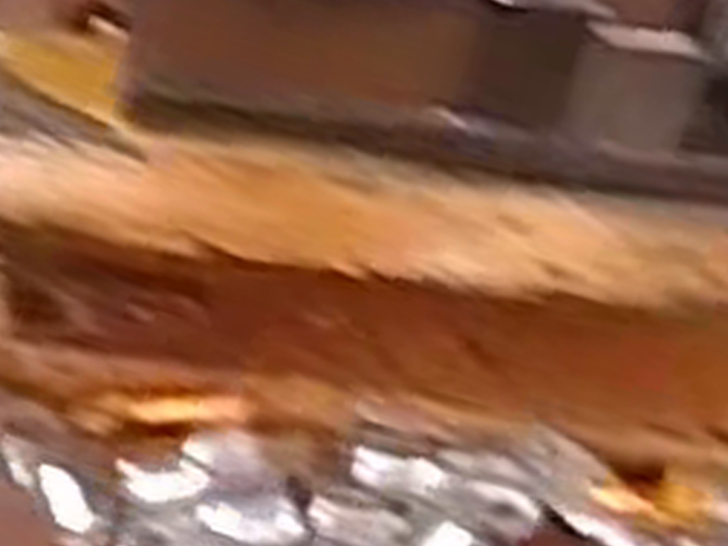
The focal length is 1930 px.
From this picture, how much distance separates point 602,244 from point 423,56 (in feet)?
0.152

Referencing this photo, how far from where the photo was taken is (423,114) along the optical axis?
0.285 metres

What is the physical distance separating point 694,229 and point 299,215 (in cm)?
5.9

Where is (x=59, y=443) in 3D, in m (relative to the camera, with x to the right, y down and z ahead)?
(-0.056, 0.031, 0.350)

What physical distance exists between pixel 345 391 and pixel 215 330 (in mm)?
26

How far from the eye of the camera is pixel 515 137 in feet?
0.940

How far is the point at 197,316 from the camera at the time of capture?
35.6 centimetres

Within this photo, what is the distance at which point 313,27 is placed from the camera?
27.1 centimetres

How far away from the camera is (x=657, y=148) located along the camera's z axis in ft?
0.936

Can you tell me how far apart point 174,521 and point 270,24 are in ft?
0.361

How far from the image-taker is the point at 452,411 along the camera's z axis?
13.98 inches

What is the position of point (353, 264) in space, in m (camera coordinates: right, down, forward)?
(-0.002, -0.001, 0.310)

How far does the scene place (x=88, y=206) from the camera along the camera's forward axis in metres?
0.301

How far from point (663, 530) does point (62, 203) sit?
0.403 ft

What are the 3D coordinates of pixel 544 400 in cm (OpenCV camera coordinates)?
(3.2, 2.3, 35.7)

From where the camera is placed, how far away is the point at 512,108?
281 mm

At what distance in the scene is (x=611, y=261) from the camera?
0.306 m

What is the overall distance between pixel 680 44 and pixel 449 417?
107mm
